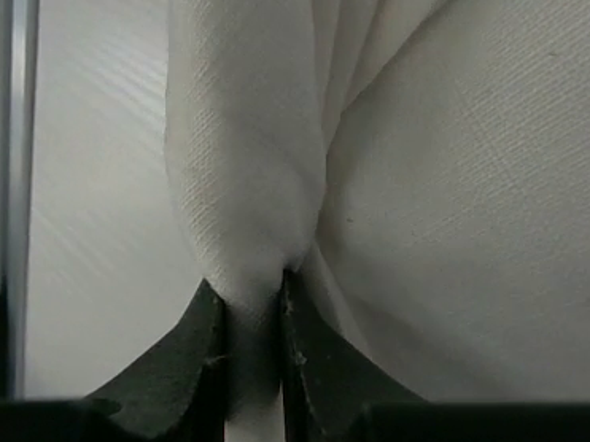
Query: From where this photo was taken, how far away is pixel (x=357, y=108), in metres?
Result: 0.130
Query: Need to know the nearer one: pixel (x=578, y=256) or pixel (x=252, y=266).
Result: pixel (x=578, y=256)
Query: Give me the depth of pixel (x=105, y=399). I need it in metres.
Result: 0.080
